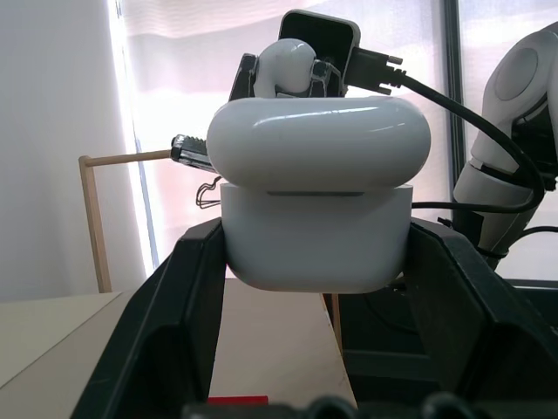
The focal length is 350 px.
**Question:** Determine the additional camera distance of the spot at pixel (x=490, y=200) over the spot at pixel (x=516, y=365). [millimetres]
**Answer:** About 225mm.

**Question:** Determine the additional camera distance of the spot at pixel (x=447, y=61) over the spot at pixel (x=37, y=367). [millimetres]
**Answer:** About 606mm.

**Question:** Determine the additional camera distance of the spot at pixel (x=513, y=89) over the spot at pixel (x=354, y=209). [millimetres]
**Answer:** About 165mm.

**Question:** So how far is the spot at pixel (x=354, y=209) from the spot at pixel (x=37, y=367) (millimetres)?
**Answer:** Roughly 515mm.

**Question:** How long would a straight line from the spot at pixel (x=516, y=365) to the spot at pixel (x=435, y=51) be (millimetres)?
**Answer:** About 1192mm apart.

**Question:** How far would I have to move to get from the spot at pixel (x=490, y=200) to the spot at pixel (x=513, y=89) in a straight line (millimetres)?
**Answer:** 89mm

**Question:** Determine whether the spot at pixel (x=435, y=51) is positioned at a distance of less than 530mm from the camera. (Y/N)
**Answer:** N

